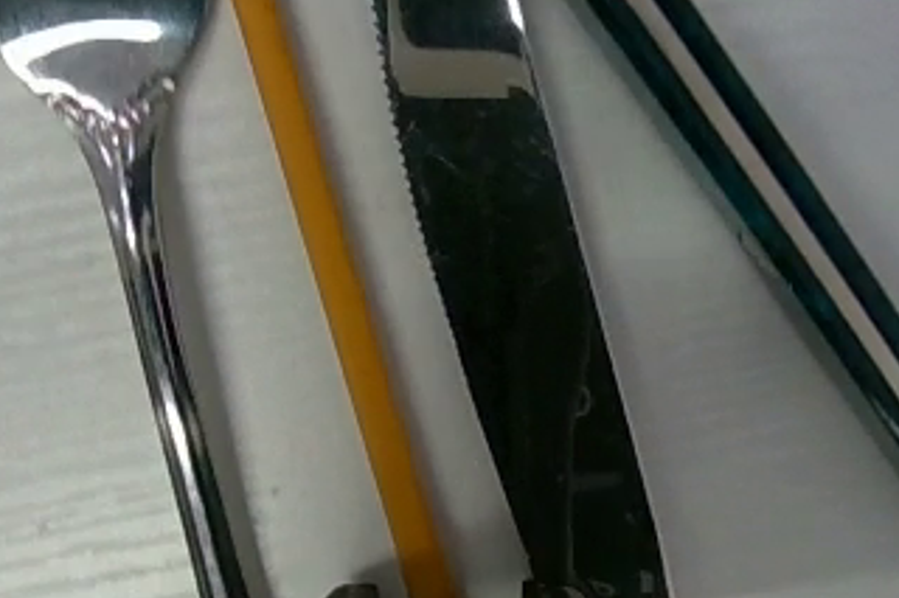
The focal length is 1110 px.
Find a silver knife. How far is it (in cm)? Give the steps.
Pixel: (498, 206)
Edge pixels: (420, 220), (564, 185)
Size in pixels = sqrt((564 - 420)^2 + (220 - 185)^2) = 148 px
Real size: about 1.6 cm
Depth = focal length * real size / size in pixels = 1110 * 1.6 / 148 = 12.0 cm
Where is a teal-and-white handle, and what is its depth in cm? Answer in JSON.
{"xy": [765, 206], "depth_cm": 11.7}
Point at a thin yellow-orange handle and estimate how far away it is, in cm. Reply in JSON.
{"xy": [316, 259], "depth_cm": 12.7}
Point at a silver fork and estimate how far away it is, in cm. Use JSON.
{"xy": [130, 150], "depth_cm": 12.2}
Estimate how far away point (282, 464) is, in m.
0.141
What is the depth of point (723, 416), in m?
0.138
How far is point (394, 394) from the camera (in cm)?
13.5
